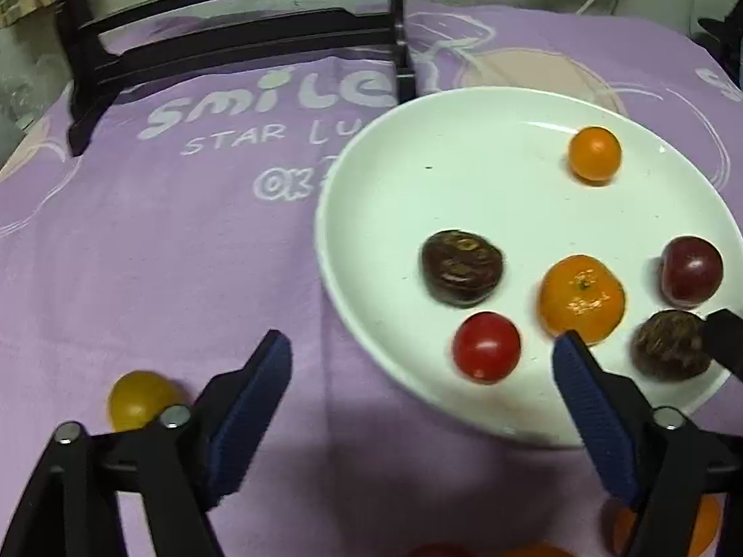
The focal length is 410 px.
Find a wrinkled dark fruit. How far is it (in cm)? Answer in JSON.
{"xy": [461, 268], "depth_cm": 18.9}
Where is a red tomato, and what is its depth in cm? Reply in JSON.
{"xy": [486, 346], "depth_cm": 16.0}
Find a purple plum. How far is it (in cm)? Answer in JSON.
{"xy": [691, 271], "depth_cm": 17.8}
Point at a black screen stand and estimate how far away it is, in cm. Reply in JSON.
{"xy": [220, 56], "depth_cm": 34.3}
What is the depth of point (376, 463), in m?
0.15
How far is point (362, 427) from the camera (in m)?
0.16
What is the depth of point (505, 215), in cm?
24.9
